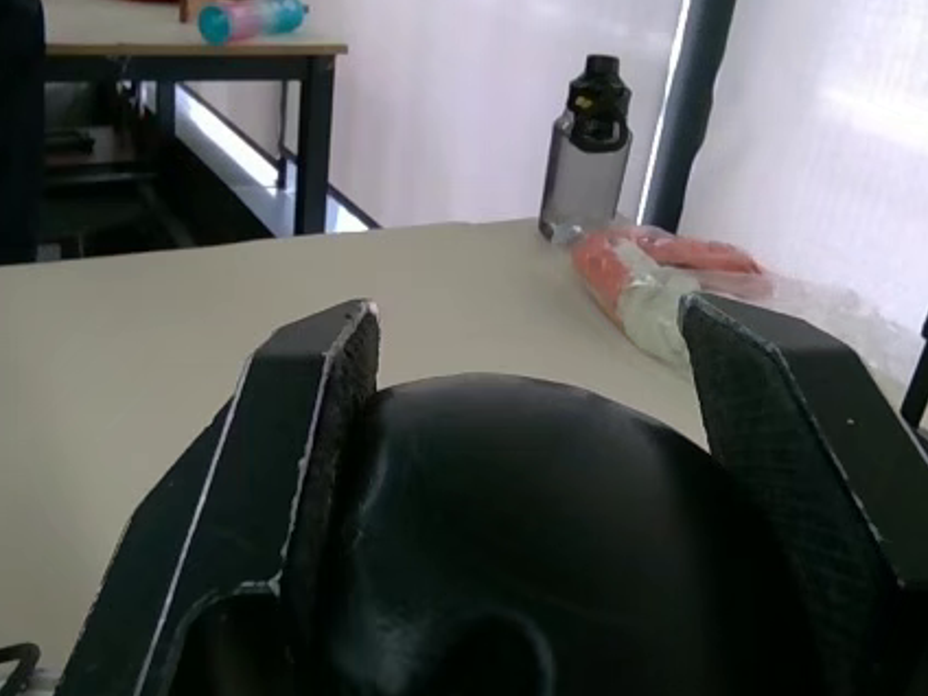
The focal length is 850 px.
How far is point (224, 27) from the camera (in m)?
1.539
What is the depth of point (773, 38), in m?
1.012
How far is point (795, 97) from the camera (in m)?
0.992
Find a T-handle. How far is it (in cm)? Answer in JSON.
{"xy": [557, 609], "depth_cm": 6.1}
